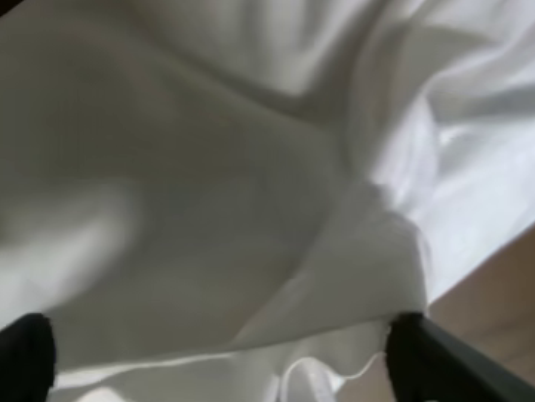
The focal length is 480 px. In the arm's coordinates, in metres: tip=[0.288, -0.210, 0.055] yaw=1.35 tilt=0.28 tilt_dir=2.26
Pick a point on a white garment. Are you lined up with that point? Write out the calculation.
White garment: at (211, 159)
Going straight down, the gripper lands at: (190, 241)
Offset right in the picture ≈ 0.007 m
Offset up in the picture ≈ 0.025 m
Picture right, in the arm's axes = (cos(yaw), sin(yaw)) = (cos(1.35), sin(1.35)) = (0.219, 0.976)
Picture up, in the arm's axes = (-sin(yaw), cos(yaw)) = (-0.976, 0.219)
Move = offset right * picture right + offset up * picture up = 0.007 * (0.219, 0.976) + 0.025 * (-0.976, 0.219) = (-0.023, 0.012) m
Target = tip + move = (0.288, -0.210) + (-0.023, 0.012) = (0.265, -0.198) m
Distance to move = sqrt((-0.023)^2 + 0.012^2) = 0.026 m
Lined up (within 0.02 m)? 0.026 >= 0.02, so no
